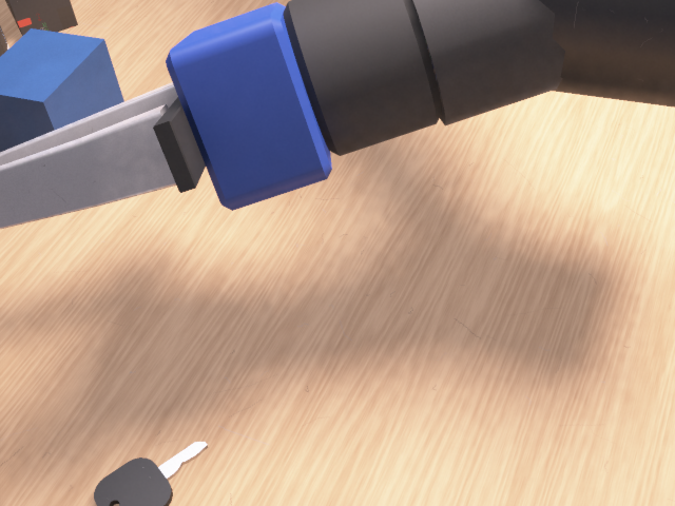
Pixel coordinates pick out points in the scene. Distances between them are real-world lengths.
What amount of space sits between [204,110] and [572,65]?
0.419 feet

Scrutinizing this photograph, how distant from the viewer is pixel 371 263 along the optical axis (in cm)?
42.1

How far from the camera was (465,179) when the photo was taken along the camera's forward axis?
0.457 metres

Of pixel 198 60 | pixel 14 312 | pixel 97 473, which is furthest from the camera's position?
pixel 14 312

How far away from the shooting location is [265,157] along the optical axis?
300 mm

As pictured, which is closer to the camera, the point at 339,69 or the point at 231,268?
the point at 339,69

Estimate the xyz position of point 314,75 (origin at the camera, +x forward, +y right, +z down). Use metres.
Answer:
(0.300, -0.008, -0.060)

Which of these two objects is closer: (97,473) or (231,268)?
(97,473)

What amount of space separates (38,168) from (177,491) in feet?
0.446

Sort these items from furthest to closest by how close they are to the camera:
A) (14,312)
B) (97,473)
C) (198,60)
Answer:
(14,312)
(97,473)
(198,60)

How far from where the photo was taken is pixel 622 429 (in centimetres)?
34.6

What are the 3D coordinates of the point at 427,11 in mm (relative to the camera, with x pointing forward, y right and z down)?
(295, 30, -81)

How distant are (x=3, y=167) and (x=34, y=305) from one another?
0.428ft

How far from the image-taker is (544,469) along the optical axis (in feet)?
1.105

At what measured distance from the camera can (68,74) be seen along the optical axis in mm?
470

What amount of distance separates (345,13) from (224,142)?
61mm

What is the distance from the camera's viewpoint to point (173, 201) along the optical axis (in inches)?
18.30

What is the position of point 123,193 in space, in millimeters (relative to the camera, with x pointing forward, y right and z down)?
(299, -73, -20)

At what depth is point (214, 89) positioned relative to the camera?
0.291m

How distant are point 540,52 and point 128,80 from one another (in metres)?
0.322

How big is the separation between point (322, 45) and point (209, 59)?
0.039m

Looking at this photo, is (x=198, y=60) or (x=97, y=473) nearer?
(x=198, y=60)

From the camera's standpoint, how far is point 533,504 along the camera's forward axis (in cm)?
32.7
